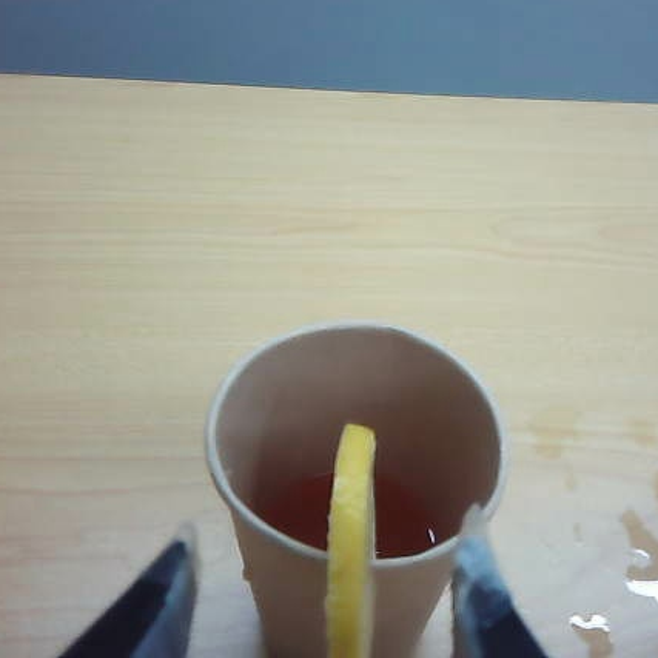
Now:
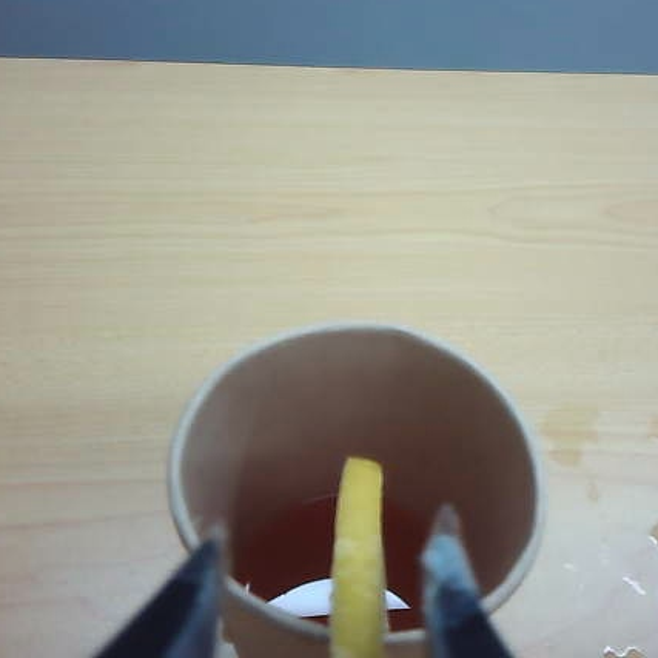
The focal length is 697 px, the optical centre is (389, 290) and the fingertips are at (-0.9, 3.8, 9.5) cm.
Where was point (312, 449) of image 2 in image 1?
[320, 430]
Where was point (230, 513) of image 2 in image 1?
[253, 482]
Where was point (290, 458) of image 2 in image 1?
[302, 437]
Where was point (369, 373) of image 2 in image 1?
[371, 367]
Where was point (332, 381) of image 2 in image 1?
[339, 372]
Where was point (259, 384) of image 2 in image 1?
[278, 372]
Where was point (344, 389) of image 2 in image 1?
[350, 379]
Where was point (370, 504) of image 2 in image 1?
[362, 455]
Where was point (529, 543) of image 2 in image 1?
[490, 500]
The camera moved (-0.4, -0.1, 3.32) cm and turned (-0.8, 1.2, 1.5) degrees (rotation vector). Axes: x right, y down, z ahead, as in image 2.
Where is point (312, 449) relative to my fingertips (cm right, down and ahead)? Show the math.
Same point in image 1: (320, 430)
Lens distortion: small
With the camera's turn undone = (320, 430) rotated by (0.8, -1.2, -1.5) degrees = (309, 422)
Parallax in y = 422 - 449 = -27 px
Pixels from centre = 422 - 290 = 132 px
Depth = (focal length × move down - pixels from centre × move ahead) / parallax = (697 × (-0.1) - 132 × 3.32) / (-27) = (-69.7 - 438.24) / (-27) = -507.94 / (-27) = 18.8 cm
Right of the camera = (x - centre x) × depth / focal length = (312 - 389) × 18.8 / 697 = -2.1 cm
Down from the camera = (y - centre y) × depth / focal length = (449 - 290) × 18.8 / 697 = 4.3 cm
Offset = (right, down, depth) - fingertips = (-2.1, 4.3, 18.8) - (-0.9, 3.8, 9.5) = (-1.2, 0.5, 9.3) cm
Between the fingers? no
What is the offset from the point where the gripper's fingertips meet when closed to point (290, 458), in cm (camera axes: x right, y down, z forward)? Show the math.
Same point in image 1: (302, 437)
Lens distortion: small
With the camera's turn undone = (302, 437) rotated by (0.8, -1.2, -1.5) degrees = (291, 430)
Parallax in y = 430 - 458 = -28 px
Pixels from centre = 430 - 290 = 140 px
Depth = (focal length × move down - pixels from centre × move ahead) / parallax = (697 × (-0.1) - 140 × 3.32) / (-28) = (-69.7 - 464.8) / (-28) = -534.5 / (-28) = 19.1 cm
Right of the camera = (x - centre x) × depth / focal length = (290 - 389) × 19.1 / 697 = -2.7 cm
Down from the camera = (y - centre y) × depth / focal length = (458 - 290) × 19.1 / 697 = 4.6 cm
Offset = (right, down, depth) - fingertips = (-2.7, 4.6, 19.1) - (-0.9, 3.8, 9.5) = (-1.8, 0.8, 9.6) cm
Between the fingers? no
